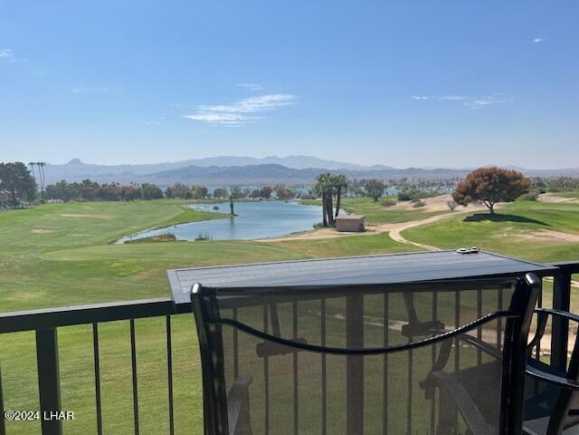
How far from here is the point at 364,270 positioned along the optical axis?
5.04 feet

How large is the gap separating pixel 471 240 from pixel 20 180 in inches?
2328

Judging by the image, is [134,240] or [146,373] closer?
[146,373]

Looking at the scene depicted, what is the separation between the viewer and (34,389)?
730 centimetres

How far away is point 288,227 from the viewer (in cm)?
4597

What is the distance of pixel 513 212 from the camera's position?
36.2 metres

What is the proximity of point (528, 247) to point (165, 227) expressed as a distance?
118 ft

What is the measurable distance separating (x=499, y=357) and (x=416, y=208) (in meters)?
53.1

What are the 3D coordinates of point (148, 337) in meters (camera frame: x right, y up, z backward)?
(-3.92, -3.34, -11.96)

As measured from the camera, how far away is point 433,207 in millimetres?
49406

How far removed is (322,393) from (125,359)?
9743 millimetres

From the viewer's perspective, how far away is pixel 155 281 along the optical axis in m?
21.5

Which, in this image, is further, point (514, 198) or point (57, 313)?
point (514, 198)

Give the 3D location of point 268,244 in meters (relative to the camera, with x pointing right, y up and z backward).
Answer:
(-1.62, -2.04, -32.75)

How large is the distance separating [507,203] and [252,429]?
43554mm

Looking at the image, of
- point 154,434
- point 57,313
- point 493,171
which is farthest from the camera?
point 493,171

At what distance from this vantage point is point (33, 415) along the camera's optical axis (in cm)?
170

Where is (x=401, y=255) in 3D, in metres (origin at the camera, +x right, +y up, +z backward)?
(0.54, -0.18, -2.06)

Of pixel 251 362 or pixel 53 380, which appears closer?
pixel 251 362

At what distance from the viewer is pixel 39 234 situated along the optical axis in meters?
42.3

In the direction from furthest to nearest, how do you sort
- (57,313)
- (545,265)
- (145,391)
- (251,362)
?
(145,391) > (545,265) > (57,313) > (251,362)

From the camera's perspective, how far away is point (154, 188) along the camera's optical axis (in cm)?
7494

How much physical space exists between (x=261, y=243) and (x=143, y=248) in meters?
8.62
